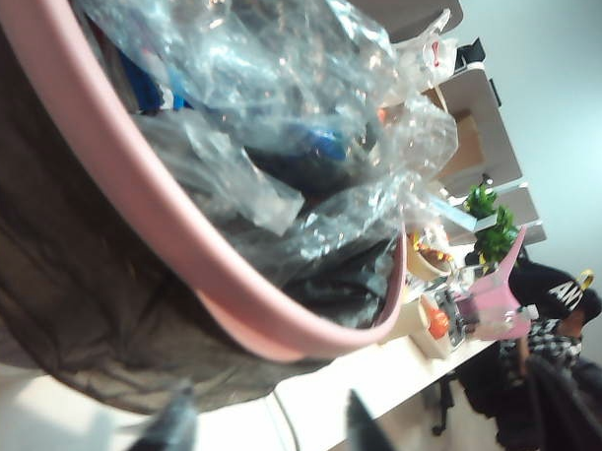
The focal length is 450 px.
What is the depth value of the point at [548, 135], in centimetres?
435.7 centimetres
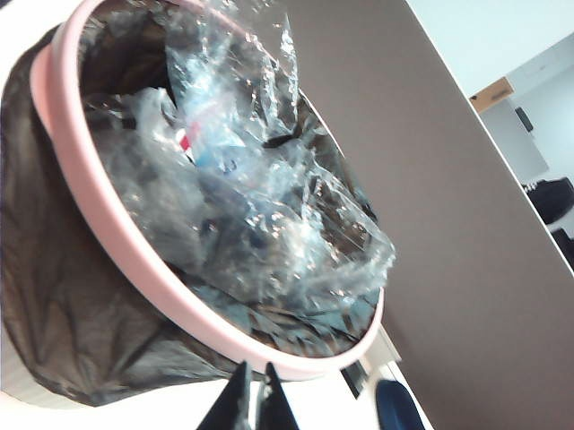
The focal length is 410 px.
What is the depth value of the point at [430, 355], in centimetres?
68.9 centimetres
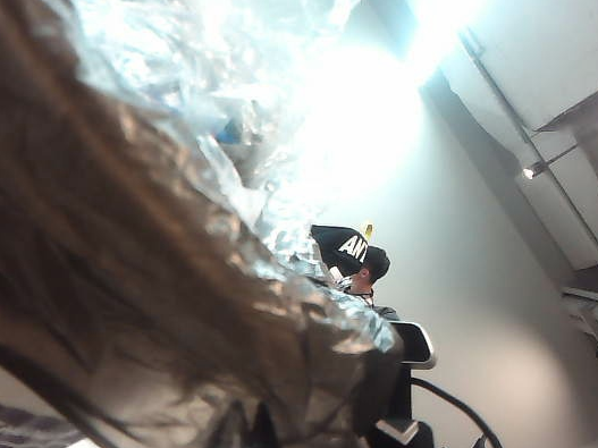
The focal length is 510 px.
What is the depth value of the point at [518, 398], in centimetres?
489.6 centimetres
